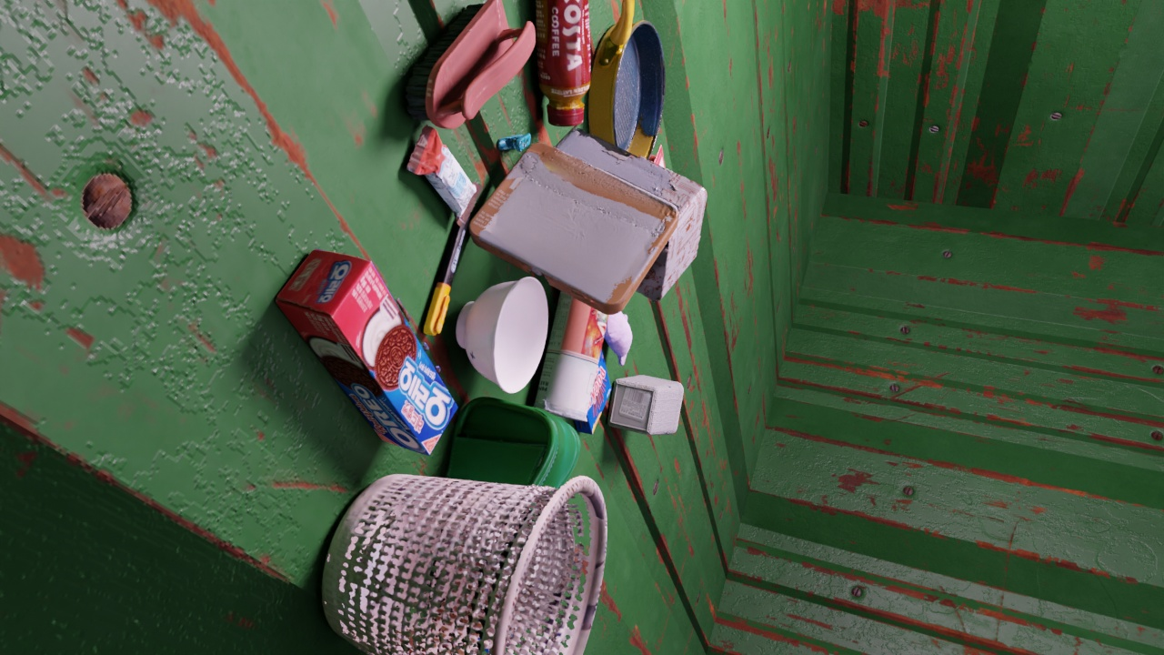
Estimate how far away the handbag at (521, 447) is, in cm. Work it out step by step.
Opposite edges: (452, 434), (580, 450)
Actual size parallel to the image plane: about 13.4 cm
Size in pixels = sqrt((580 - 452)^2 + (450 - 434)^2) = 129 px
Focal length: about 830 px
Depth = focal length * actual size / size in pixels = 830 * 13.4 / 129 = 86.2 cm
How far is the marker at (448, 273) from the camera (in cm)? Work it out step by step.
Opposite edges: (460, 222), (430, 336)
Actual size parallel to the image plane: about 11.3 cm
Size in pixels = sqrt((460 - 430)^2 + (336 - 222)^2) = 118 px
Depth = focal length * actual size / size in pixels = 830 * 11.3 / 118 = 79.5 cm
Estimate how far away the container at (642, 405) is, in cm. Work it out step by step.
Opposite edges: (610, 405), (682, 405)
Actual size parallel to the image plane: about 11.7 cm
Size in pixels = 682 - 610 = 72 px
Depth = focal length * actual size / size in pixels = 830 * 11.7 / 72 = 134.9 cm
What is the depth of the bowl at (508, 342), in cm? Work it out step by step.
Opposite edges: (507, 281), (507, 393)
Actual size parallel to the image plane: about 11.4 cm
Size in pixels = 393 - 281 = 112 px
Depth = focal length * actual size / size in pixels = 830 * 11.4 / 112 = 84.5 cm
